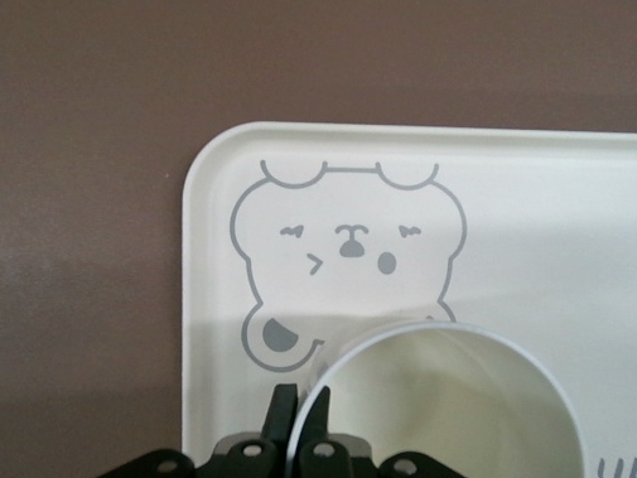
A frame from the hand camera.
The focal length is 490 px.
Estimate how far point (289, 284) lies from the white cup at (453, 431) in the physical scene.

3.5 in

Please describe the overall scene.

A pale tray with rounded corners and a grey line drawing of a cartoon animal rests on a brown surface. A black gripper reaches in from the bottom edge, with its two fingers on either side of the rim of a whitish cup.

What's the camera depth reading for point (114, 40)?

8.3 in

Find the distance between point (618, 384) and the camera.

8.7 in

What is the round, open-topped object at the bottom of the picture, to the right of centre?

It is a whitish cup.

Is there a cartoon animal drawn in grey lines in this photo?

Yes, there is.

